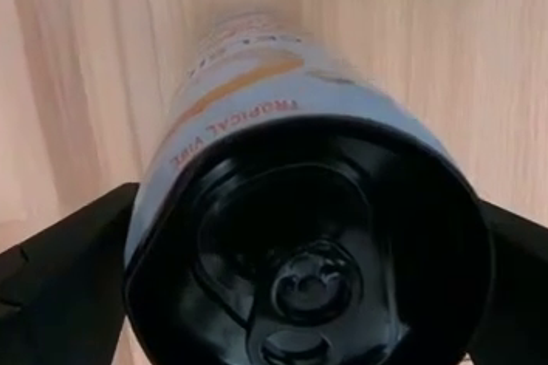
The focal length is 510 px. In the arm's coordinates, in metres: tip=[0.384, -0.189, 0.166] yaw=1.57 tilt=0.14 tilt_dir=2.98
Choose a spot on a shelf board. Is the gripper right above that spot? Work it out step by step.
Shelf board: pixel (58, 65)
Spot straight below the gripper: (288, 199)
Offset right in the image ≈ -0.102 m
Offset up in the image ≈ 0.009 m
Image right, in the arm's axes = (cos(yaw), sin(yaw)) = (cos(1.57), sin(1.57)) = (0.001, 1.000)
Image up, in the arm's axes = (-sin(yaw), cos(yaw)) = (-1.000, 0.001)
Move = offset right * image right + offset up * image up = -0.102 * (0.001, 1.000) + 0.009 * (-1.000, 0.001) = (-0.009, -0.102) m
New position = tip + move = (0.384, -0.189) + (-0.009, -0.102) = (0.375, -0.291) m
Length of the move = sqrt((-0.009)^2 + (-0.102)^2) = 0.102 m
Lined up (within 0.02 m)? 0.102 >= 0.02, so no
